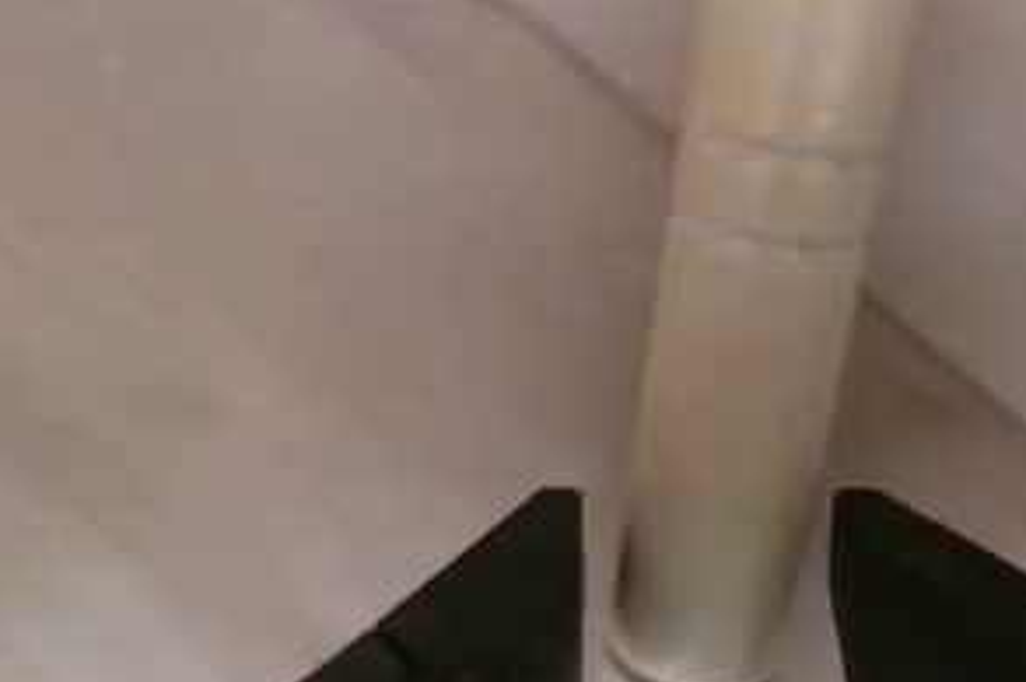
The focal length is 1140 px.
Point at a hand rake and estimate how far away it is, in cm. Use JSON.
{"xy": [751, 379], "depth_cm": 9.7}
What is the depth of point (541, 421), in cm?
11.5
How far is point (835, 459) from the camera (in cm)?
11.3
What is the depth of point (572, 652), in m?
0.094
